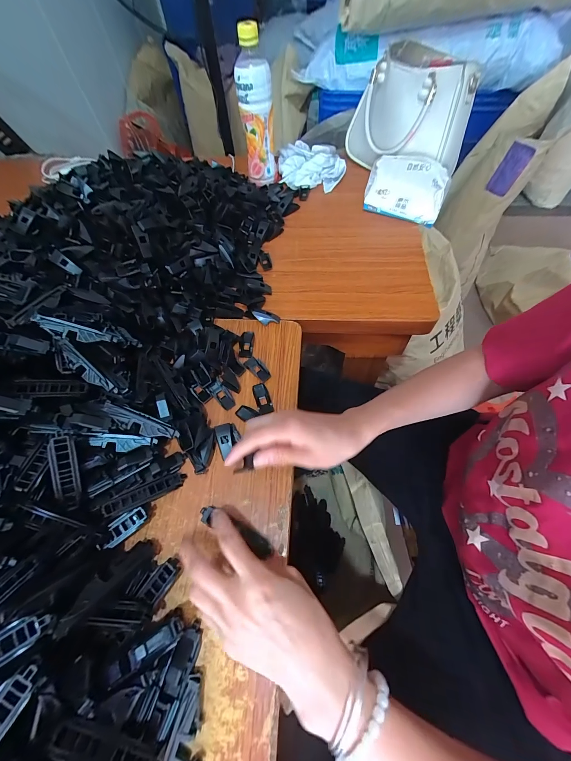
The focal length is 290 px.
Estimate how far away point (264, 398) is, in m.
0.364
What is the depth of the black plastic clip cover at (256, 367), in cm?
38.8
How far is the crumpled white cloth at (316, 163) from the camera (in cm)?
62.4
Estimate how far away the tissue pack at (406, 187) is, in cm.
53.0
